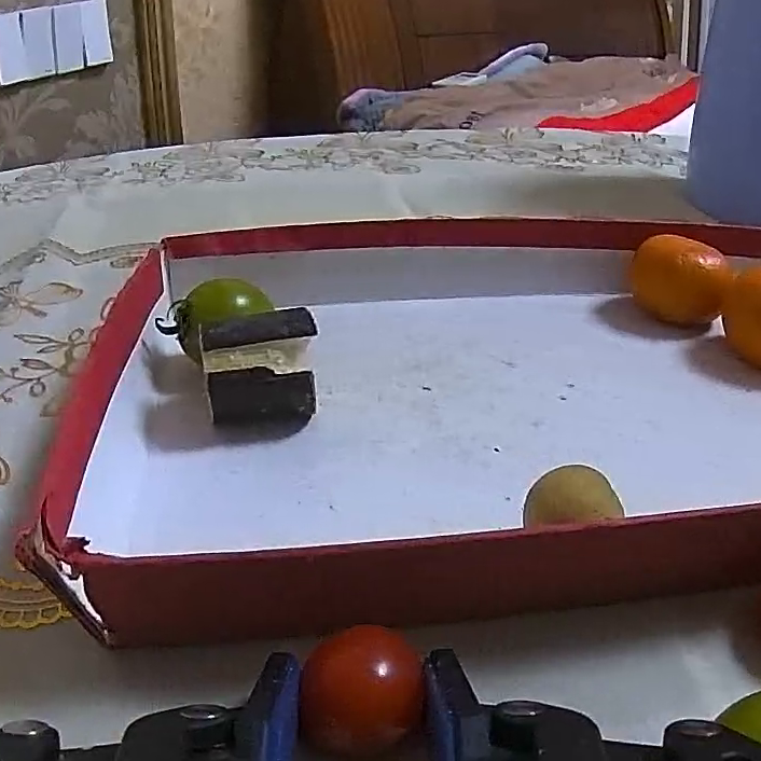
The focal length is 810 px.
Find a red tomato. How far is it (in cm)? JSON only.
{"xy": [364, 686], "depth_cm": 14.1}
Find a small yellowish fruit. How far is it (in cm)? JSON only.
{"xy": [572, 497], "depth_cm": 18.9}
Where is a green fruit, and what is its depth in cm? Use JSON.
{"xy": [221, 304], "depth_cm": 26.4}
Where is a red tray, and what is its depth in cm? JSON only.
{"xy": [473, 566], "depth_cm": 17.1}
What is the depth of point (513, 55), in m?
1.491
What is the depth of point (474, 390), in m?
0.278
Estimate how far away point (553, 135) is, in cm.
64.7
